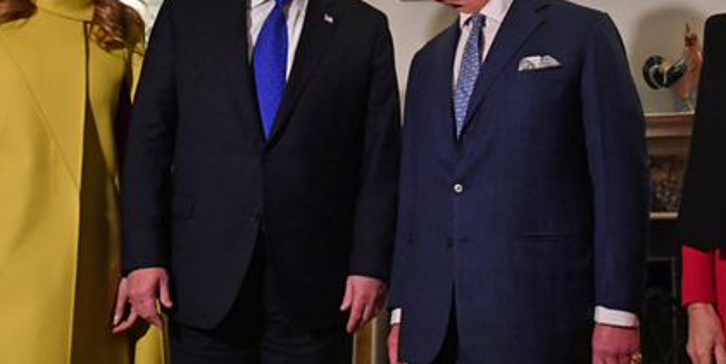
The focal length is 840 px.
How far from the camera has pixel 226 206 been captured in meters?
1.76

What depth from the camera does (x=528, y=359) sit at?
58.8 inches

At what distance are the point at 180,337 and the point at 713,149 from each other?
3.75 ft

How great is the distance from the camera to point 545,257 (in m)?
1.53

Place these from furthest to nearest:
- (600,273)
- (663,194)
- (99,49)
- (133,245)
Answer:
(663,194) > (99,49) > (133,245) > (600,273)

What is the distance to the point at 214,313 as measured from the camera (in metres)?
1.71

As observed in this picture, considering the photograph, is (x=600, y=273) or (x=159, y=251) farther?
(x=159, y=251)

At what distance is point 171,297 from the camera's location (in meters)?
1.80

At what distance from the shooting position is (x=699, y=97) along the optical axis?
1669 millimetres

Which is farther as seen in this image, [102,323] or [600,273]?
[102,323]

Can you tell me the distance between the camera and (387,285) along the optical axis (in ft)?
5.93

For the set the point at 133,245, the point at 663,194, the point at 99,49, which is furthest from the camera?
the point at 663,194

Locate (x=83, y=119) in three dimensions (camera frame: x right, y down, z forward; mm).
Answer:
(-647, -145, 2006)

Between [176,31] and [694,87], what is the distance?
1885 mm

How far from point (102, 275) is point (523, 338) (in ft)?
3.30

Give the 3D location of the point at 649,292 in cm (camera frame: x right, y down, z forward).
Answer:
(106, 41, 308)

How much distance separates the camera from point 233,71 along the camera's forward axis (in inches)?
72.2

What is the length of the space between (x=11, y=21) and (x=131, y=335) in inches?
31.4

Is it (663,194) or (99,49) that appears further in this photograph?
(663,194)

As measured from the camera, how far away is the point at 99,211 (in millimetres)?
1999

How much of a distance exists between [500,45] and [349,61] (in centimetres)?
37

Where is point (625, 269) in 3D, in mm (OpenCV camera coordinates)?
(468, 157, 1487)

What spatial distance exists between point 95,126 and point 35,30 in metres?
0.28
